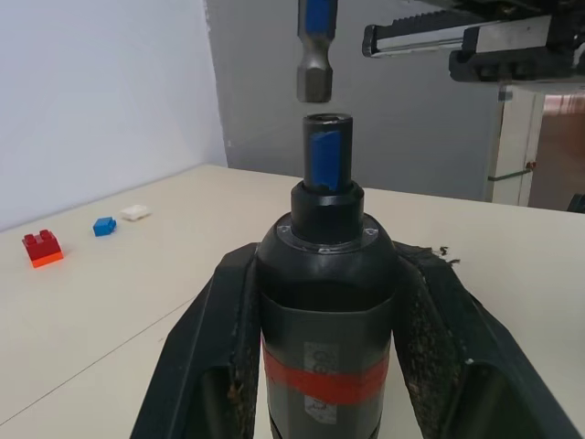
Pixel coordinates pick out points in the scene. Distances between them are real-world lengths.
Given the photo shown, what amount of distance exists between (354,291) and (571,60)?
0.267 feet

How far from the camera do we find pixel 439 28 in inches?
4.59

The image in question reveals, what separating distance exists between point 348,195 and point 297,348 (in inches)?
1.38

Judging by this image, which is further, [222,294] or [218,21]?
[218,21]

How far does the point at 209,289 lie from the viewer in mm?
72

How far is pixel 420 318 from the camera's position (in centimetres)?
7.1

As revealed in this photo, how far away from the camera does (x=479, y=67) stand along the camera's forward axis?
0.105 m

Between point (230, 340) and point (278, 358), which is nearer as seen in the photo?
point (230, 340)

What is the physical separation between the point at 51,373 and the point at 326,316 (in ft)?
0.910

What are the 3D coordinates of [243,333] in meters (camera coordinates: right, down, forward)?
(-0.009, 0.019, 0.063)

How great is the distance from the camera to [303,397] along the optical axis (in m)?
0.084

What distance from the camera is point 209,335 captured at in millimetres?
63

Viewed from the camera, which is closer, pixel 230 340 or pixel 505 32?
pixel 230 340

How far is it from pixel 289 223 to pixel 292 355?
3.0cm

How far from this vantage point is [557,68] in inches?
3.62

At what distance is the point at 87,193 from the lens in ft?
2.109

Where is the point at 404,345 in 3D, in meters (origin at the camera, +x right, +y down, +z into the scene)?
(0.024, 0.027, 0.078)

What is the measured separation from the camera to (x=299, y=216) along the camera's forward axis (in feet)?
0.252

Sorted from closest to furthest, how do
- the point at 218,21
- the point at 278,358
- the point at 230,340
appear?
the point at 230,340, the point at 278,358, the point at 218,21

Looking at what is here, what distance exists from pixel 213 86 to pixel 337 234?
0.833 m

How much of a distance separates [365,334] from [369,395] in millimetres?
20

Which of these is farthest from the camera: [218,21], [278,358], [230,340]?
[218,21]

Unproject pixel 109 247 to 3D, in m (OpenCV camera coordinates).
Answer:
(-0.235, 0.031, 0.458)
